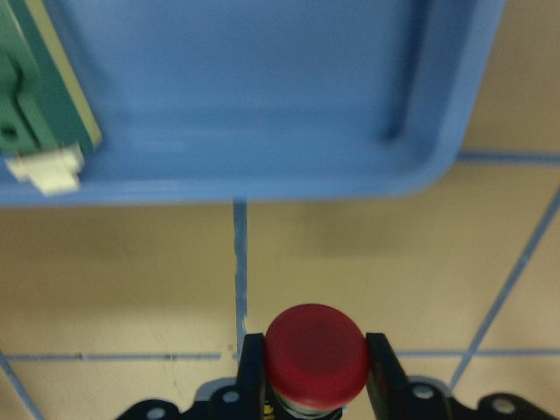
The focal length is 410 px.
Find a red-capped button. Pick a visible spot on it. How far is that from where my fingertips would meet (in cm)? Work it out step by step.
Where the fingertips would meet: at (313, 357), depth ≈ 16.0 cm
Red-capped button: at (316, 350), depth ≈ 13.8 cm
Forward = object depth - fingertip depth = 13.8 - 16.0 = -2.2 cm
Right of the fingertips ≈ -0.1 cm
Down from the fingertips ≈ -1.0 cm
Straight-line distance = sqrt(forward^2 + right^2 + down^2) = sqrt((-2.2)^2 + (-0.1)^2 + (-1.0)^2) = 2.4 cm
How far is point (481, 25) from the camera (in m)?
0.199
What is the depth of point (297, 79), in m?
0.240
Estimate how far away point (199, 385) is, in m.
0.441
